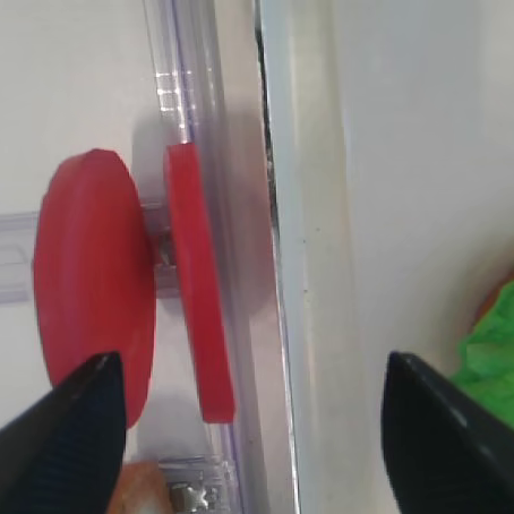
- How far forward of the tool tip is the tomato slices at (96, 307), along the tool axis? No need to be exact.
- Around 2 cm.
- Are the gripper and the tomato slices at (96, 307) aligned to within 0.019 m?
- No.
